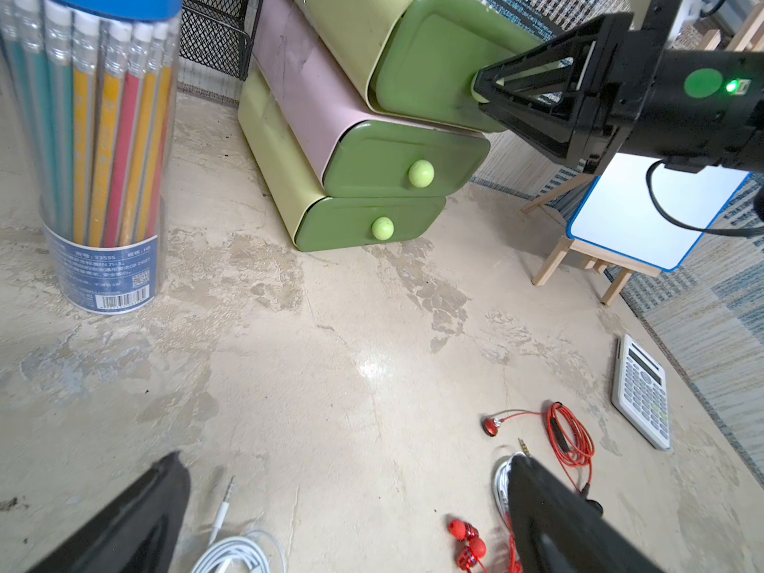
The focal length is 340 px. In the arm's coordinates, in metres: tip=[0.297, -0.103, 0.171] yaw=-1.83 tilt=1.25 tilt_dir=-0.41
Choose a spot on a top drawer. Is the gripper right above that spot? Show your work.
Top drawer: at (425, 68)
Spot straight below the gripper: (245, 546)
Offset right in the image ≈ 0.037 m
Offset up in the image ≈ 0.243 m
Image right, in the arm's axes = (cos(yaw), sin(yaw)) = (cos(-1.83), sin(-1.83)) = (-0.256, -0.967)
Image up, in the arm's axes = (-sin(yaw), cos(yaw)) = (0.967, -0.256)
Move = offset right · image right + offset up · image up = 0.037 · (-0.256, -0.967) + 0.243 · (0.967, -0.256) = (0.226, -0.098) m
Target = tip + move = (0.297, -0.103) + (0.226, -0.098) = (0.523, -0.201) m
Length of the move = √(0.226² + (-0.098)²) = 0.246 m
Lined up (within 0.02 m)? 0.246 ≥ 0.02, so no
